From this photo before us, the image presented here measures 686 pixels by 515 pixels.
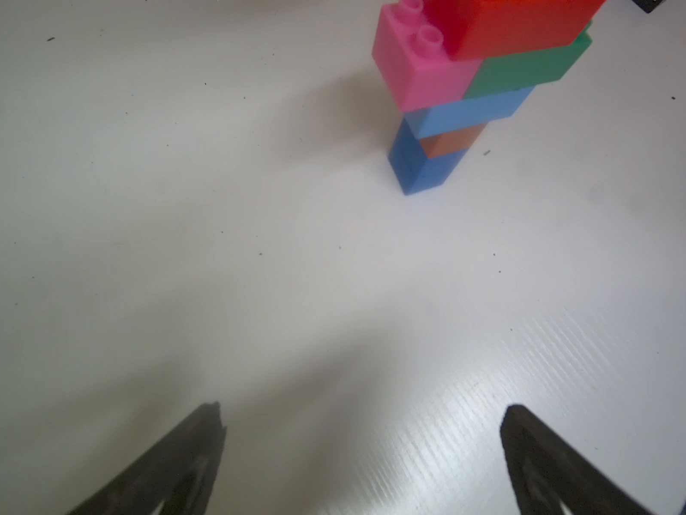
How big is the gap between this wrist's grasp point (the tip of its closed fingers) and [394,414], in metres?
0.06

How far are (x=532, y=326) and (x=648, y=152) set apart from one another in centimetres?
20.8

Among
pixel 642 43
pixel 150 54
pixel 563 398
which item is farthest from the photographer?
pixel 642 43

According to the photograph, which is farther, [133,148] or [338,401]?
[133,148]

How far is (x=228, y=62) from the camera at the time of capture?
8.06 inches

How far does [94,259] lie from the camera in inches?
6.10

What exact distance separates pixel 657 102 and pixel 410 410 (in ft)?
1.20

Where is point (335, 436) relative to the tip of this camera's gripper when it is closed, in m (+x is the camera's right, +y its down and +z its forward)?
(-0.010, 0.032, 0.047)

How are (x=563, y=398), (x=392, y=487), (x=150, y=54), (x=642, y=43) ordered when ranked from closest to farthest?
1. (x=392, y=487)
2. (x=563, y=398)
3. (x=150, y=54)
4. (x=642, y=43)

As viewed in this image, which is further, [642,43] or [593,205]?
[642,43]

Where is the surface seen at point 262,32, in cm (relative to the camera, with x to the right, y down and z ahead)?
(-5.9, -15.7, 21.8)

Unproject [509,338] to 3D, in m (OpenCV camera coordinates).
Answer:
(0.102, 0.046, 0.168)

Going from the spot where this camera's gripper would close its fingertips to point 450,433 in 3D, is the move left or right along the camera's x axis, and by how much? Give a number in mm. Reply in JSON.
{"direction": "right", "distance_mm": 50}

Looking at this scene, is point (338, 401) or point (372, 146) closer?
point (338, 401)

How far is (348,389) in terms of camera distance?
0.15 metres

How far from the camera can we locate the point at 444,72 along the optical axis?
0.11m

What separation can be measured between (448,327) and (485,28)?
0.13 m

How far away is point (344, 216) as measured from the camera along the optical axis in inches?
7.04

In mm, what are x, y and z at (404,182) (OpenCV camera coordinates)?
(41, -46, 186)

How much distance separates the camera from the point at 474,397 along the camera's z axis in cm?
15.5

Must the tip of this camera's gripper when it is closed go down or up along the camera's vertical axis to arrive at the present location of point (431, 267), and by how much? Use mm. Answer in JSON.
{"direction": "up", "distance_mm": 44}

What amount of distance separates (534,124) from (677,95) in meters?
0.20

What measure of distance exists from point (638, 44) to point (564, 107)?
6.35 inches

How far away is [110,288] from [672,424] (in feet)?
1.08

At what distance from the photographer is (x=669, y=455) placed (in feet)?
0.52

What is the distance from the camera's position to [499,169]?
20.6 centimetres

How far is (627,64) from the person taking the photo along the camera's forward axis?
27.1cm
